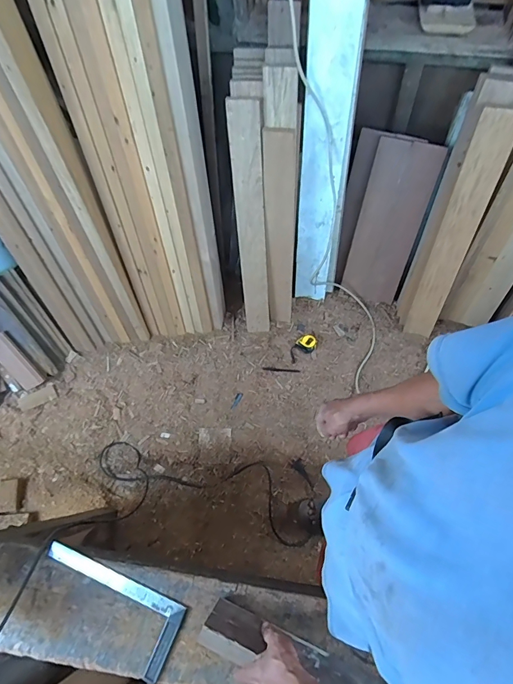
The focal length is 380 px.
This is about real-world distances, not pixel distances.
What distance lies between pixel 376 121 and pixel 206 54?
22.77 inches

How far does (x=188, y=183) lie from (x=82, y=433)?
99.0cm

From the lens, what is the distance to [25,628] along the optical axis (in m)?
0.724

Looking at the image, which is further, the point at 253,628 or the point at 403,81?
the point at 403,81

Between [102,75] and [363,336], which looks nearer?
[102,75]

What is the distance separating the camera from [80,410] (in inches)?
59.87

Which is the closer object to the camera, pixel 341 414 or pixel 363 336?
pixel 341 414

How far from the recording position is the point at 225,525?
1304 mm

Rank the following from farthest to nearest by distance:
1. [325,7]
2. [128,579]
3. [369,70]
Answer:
1. [369,70]
2. [325,7]
3. [128,579]

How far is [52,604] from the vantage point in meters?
0.734

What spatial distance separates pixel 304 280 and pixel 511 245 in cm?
74.7

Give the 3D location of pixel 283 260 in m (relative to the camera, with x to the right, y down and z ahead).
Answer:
(0.102, -0.291, 1.424)

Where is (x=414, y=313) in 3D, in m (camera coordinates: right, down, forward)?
(0.628, -0.108, 1.484)

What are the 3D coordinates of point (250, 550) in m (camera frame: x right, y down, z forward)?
(-0.018, 0.718, 1.263)

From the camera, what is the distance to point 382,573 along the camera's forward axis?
339mm

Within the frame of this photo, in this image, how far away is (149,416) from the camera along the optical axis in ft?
4.923

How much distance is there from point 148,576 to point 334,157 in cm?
120.4

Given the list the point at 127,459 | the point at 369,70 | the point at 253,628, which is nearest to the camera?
the point at 253,628

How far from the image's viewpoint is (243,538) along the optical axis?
4.209 feet

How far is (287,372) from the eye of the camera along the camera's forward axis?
4.927 ft

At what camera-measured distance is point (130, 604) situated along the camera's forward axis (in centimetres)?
71.5

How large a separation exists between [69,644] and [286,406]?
3.078 feet

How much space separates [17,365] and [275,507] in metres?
1.097
